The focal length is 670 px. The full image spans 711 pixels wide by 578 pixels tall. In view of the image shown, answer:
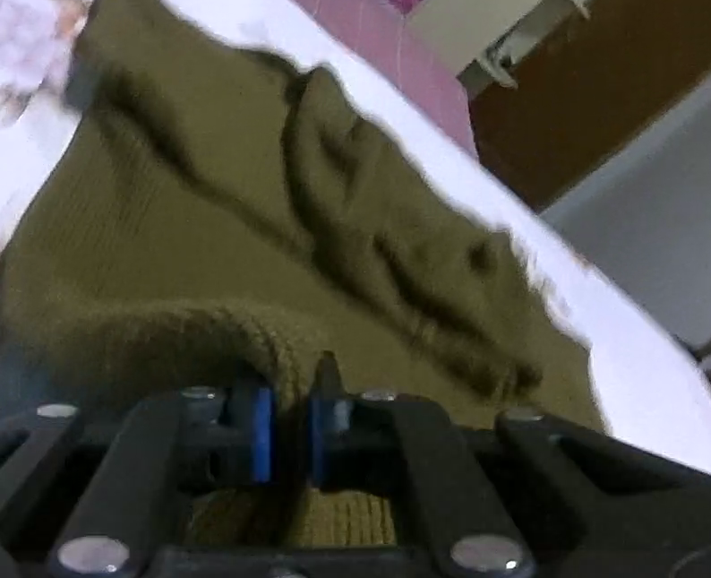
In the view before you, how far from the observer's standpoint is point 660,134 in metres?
3.167

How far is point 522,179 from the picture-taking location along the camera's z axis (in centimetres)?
340.0

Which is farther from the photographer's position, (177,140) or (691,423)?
(691,423)

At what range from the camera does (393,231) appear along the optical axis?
0.422 m

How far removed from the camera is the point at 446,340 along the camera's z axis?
42.7 cm

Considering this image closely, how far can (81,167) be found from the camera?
0.920 ft

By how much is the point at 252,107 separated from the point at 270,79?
6.8cm

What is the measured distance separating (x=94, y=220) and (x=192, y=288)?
0.054 meters

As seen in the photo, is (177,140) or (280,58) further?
(280,58)

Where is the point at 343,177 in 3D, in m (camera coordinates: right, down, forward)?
(-0.007, -0.071, 0.423)

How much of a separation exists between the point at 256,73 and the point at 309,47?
0.166m

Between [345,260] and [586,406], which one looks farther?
[586,406]

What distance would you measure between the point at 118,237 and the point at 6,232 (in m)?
0.053

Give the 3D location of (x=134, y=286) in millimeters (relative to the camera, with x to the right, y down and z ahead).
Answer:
(-92, 0, 268)

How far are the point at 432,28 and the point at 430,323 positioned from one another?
2.286 m

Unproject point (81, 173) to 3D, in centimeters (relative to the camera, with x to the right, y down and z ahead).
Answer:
(-12.2, -5.0, 27.9)

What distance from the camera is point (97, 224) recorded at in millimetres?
269

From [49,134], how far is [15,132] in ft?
0.063

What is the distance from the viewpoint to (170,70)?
0.339 metres

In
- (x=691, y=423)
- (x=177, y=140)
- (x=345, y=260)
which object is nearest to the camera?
(x=177, y=140)

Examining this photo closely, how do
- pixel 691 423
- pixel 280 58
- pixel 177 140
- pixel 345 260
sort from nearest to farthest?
pixel 177 140 < pixel 345 260 < pixel 280 58 < pixel 691 423

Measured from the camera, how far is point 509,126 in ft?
10.434

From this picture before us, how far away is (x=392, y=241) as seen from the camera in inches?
16.14
